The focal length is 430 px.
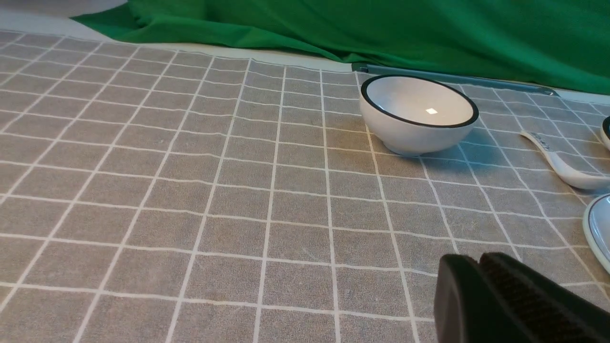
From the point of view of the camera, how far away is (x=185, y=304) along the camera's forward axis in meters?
0.263

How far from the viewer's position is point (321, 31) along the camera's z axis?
620mm

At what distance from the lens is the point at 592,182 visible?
0.410 metres

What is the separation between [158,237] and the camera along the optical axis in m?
0.304

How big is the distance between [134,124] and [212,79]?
134mm

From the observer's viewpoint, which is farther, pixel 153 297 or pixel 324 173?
pixel 324 173

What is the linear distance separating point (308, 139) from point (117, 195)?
0.188 m

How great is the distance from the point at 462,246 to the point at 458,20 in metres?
0.385

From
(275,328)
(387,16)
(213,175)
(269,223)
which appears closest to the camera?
(275,328)

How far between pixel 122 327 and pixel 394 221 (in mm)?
209

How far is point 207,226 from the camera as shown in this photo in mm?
319

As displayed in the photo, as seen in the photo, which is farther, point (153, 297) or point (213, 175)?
point (213, 175)

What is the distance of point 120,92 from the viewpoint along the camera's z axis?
0.467m

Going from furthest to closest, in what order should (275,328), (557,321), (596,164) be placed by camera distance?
(596,164), (275,328), (557,321)

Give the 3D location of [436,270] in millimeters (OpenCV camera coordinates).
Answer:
(94, 68, 311)

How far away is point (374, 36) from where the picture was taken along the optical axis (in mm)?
620

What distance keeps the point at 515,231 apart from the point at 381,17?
369mm

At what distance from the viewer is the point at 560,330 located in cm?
8.2

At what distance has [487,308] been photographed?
9.0cm

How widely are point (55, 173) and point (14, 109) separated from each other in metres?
0.123

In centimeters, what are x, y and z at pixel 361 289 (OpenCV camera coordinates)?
(3.7, 7.6, 28.8)

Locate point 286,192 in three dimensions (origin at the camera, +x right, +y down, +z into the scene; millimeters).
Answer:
(-17, 13, 362)

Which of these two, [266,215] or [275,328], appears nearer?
[275,328]
